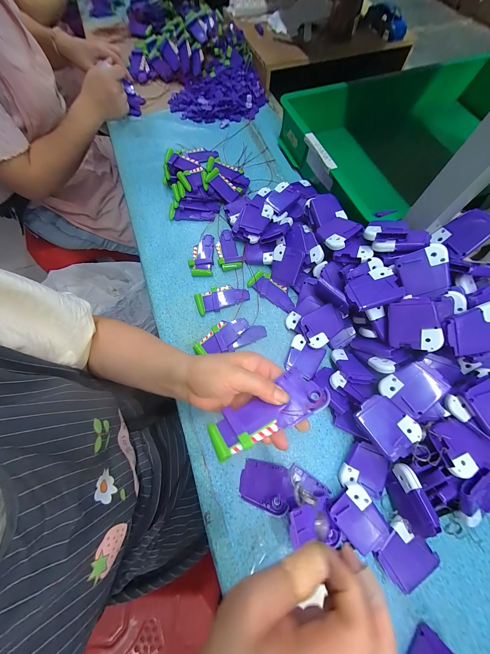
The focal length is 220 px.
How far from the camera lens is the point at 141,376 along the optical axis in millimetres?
267

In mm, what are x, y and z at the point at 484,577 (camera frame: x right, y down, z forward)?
(278, 291, 257)

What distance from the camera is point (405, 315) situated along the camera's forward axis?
0.885 ft

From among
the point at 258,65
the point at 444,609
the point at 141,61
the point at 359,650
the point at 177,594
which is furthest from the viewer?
the point at 141,61

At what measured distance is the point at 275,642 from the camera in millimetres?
135

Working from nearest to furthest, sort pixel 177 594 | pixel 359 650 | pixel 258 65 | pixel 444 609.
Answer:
1. pixel 359 650
2. pixel 444 609
3. pixel 177 594
4. pixel 258 65

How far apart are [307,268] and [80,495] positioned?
403 millimetres

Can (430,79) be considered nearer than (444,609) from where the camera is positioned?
No

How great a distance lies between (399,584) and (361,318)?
1.022 feet

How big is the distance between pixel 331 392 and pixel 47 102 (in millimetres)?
859

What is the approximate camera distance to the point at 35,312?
8.98 inches

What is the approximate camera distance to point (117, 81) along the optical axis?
503mm

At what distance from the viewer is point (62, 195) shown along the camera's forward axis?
1.969 ft

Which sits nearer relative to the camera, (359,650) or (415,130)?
(359,650)

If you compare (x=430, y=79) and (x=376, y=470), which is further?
(x=430, y=79)

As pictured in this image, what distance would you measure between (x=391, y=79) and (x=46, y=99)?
77.2cm

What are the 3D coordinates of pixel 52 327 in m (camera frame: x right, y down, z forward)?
(-0.212, 0.000, 0.244)

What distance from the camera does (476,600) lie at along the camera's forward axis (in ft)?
0.821

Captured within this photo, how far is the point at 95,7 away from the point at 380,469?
1649 mm

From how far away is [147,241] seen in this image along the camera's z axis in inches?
16.69

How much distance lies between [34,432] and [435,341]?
411mm

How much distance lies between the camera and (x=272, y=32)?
59.4 centimetres

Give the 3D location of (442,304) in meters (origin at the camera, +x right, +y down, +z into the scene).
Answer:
(0.230, -0.027, 0.257)
